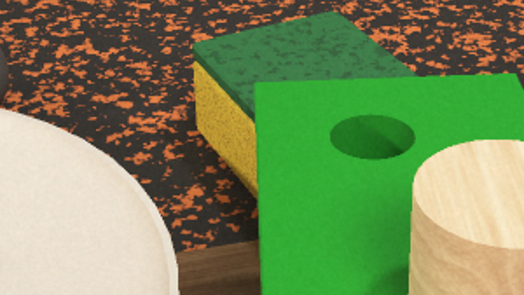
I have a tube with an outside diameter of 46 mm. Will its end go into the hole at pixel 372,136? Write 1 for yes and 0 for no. 0
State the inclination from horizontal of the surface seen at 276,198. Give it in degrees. 0°
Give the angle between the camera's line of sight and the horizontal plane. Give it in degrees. 32°
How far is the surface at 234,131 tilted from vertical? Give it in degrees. 0°
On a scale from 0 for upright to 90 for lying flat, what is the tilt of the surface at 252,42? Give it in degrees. 90°
